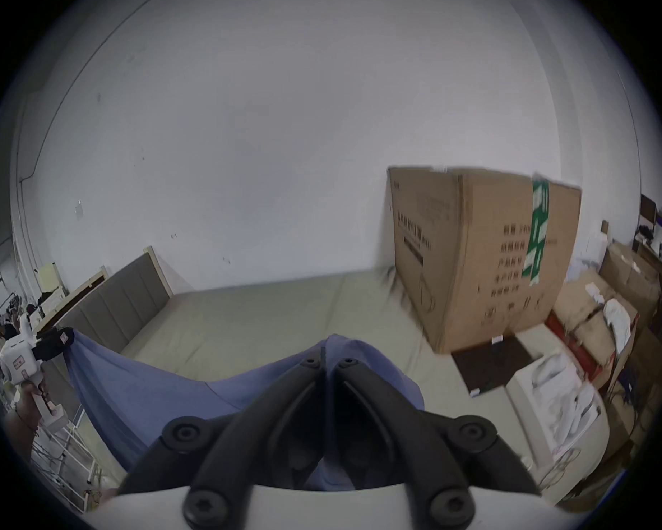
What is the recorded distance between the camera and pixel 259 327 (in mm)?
771

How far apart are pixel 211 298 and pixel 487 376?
1311 millimetres

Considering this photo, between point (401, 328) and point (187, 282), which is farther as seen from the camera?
point (187, 282)

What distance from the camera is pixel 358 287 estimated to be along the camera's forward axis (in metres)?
0.941

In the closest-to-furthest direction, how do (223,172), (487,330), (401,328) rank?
1. (487,330)
2. (401,328)
3. (223,172)

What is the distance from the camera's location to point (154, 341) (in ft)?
2.365

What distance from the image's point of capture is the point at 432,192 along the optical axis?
19.06 inches

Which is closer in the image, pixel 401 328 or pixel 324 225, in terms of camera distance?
pixel 401 328

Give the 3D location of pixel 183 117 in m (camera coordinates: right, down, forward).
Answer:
(-0.794, -0.802, 0.715)

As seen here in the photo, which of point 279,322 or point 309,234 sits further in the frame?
point 309,234

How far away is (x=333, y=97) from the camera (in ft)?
2.387

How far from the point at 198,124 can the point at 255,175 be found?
0.463 metres

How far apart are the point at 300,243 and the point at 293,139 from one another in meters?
0.521

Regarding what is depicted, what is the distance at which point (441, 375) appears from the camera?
463mm

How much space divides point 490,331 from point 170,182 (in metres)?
1.627

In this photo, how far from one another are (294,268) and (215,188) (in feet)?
2.008

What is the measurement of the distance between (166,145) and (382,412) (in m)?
1.398

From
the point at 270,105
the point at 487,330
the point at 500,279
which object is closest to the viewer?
the point at 500,279

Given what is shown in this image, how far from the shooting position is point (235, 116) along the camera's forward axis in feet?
2.461

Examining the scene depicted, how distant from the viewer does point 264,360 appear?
0.614 m

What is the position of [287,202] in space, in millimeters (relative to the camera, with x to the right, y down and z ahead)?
(-211, -305, 950)

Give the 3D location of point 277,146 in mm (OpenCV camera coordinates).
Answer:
(-248, -556, 832)

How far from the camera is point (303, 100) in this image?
733 mm
